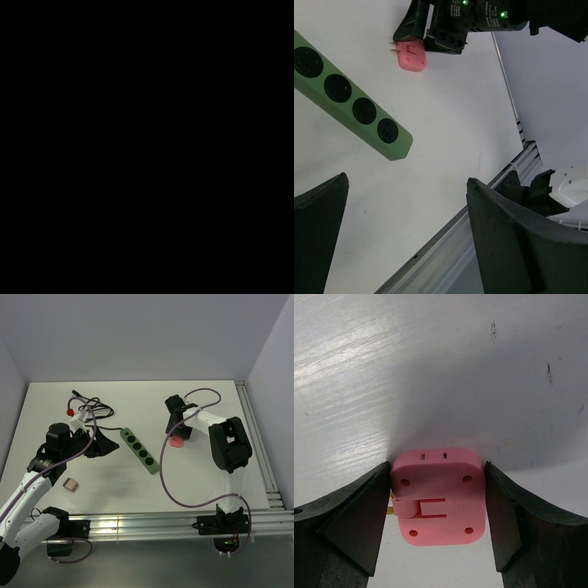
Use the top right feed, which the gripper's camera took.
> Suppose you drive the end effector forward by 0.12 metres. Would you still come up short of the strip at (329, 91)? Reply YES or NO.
YES.
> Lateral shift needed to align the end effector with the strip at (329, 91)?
10.3 centimetres left.
